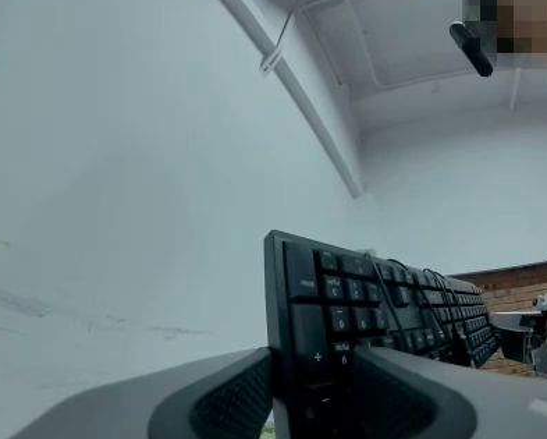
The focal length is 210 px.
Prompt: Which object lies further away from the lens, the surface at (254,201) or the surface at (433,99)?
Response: the surface at (433,99)

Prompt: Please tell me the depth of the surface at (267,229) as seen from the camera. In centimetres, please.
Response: approx. 66.1 cm

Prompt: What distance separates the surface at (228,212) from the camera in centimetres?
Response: approx. 54.3 cm

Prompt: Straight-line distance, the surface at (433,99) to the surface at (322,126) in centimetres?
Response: approx. 164.2 cm

